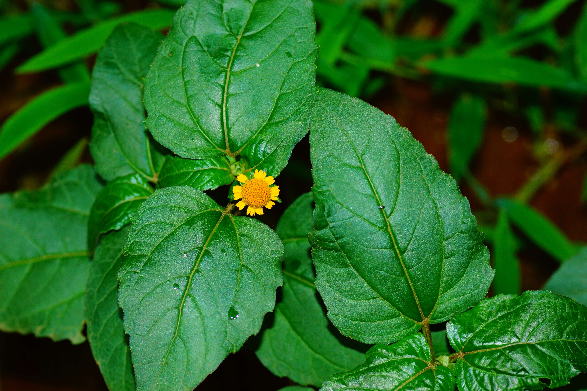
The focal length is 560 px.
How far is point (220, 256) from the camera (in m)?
0.175
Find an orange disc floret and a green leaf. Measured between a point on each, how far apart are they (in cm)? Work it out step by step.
Orange disc floret: at (256, 193), depth: about 18.0 cm
Green leaf: at (388, 226), depth: about 17.5 cm
Offset across the image: about 4.3 cm
Depth offset = 18.0 - 17.5 = 0.5 cm
Straight-line distance = sqrt(offset across the image^2 + depth offset^2) = sqrt(4.3^2 + 0.5^2) = 4.3 cm
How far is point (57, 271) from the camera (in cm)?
23.3
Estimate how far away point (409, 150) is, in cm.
17.8
